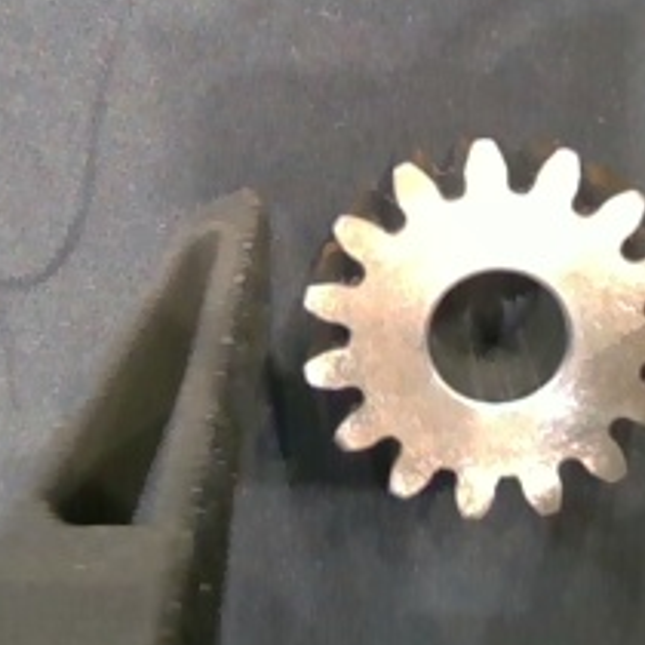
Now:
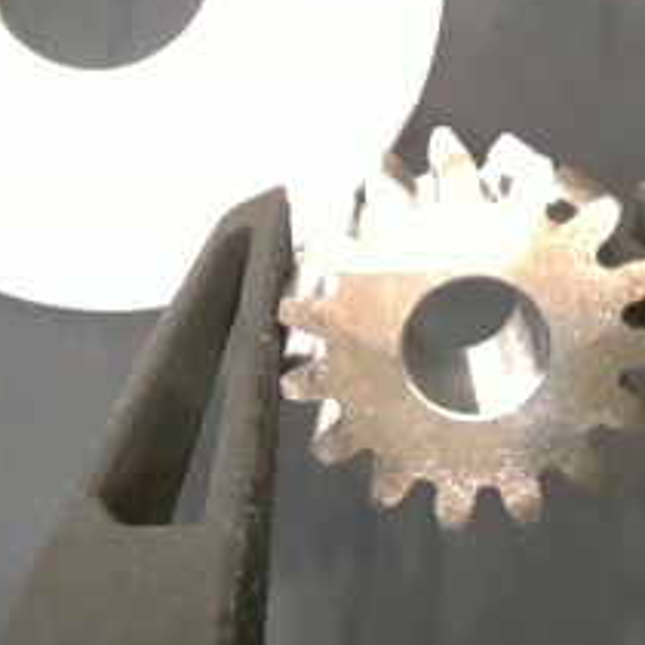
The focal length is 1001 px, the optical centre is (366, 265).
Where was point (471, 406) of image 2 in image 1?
moved
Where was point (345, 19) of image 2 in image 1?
out of view
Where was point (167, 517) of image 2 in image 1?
on the gripper
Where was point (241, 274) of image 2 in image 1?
on the gripper
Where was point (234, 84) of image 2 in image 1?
out of view
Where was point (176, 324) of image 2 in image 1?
on the gripper
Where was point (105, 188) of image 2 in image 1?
out of view
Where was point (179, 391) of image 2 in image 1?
on the gripper
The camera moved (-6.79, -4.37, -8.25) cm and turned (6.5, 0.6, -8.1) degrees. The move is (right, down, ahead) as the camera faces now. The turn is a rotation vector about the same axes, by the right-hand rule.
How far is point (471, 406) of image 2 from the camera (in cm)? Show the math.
Match in image 1: it moved, so can't triangulate
Depth ≈ 10.6 cm
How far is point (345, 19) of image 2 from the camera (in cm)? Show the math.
Match in image 1: out of view, so can't triangulate
Depth ≈ 20.1 cm
